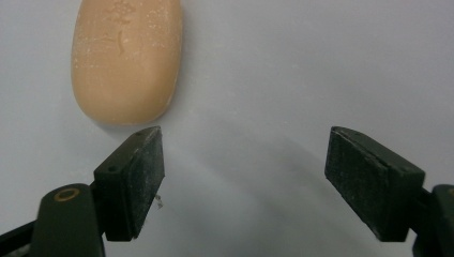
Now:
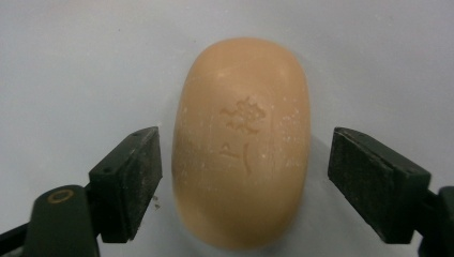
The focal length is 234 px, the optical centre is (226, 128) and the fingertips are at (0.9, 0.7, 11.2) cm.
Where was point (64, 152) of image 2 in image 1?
out of view
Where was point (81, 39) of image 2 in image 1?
out of view
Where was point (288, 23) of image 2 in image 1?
out of view
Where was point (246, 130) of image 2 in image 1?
[121, 22]
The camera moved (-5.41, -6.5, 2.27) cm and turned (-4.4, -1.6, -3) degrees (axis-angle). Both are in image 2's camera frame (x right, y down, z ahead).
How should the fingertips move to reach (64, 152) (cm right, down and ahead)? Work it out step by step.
Same point in image 1: out of view, so can't triangulate
Depth by eye ≈ 12.2 cm
Right of the camera = (x - centre x) · depth / focal length = (64 - 226) · 12.2 / 234 = -8.4 cm
Down from the camera = (y - centre y) · depth / focal length = (152 - 128) · 12.2 / 234 = 1.3 cm
Offset = (right, down, depth) - fingertips = (-8.4, 1.3, 12.2) - (0.9, 0.7, 11.2) = (-9.3, 0.6, 1.0) cm
Is that point where the fingertips would close? no
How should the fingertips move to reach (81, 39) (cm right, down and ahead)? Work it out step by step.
Same point in image 1: out of view, so can't triangulate
Depth by eye ≈ 12.8 cm
Right of the camera = (x - centre x) · depth / focal length = (81 - 226) · 12.8 / 234 = -7.9 cm
Down from the camera = (y - centre y) · depth / focal length = (39 - 128) · 12.8 / 234 = -4.9 cm
Offset = (right, down, depth) - fingertips = (-7.9, -4.9, 12.8) - (0.9, 0.7, 11.2) = (-8.8, -5.6, 1.6) cm
Is that point where the fingertips would close? no
